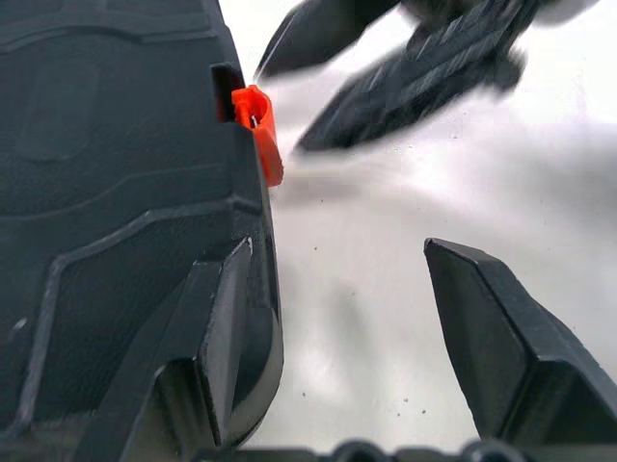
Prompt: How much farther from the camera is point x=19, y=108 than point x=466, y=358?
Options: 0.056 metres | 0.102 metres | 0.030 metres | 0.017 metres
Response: 0.056 metres

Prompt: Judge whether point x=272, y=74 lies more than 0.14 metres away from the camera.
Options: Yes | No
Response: Yes

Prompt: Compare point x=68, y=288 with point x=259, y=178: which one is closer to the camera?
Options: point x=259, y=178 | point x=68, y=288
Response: point x=68, y=288

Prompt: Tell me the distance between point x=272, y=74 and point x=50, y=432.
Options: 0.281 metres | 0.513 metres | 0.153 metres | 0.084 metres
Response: 0.153 metres

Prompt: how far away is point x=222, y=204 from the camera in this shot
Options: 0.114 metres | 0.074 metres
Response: 0.114 metres

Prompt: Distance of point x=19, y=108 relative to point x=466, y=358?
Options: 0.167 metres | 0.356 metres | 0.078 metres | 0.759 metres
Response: 0.167 metres

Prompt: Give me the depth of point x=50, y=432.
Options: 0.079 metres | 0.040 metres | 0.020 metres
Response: 0.079 metres

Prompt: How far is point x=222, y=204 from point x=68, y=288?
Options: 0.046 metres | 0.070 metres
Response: 0.046 metres

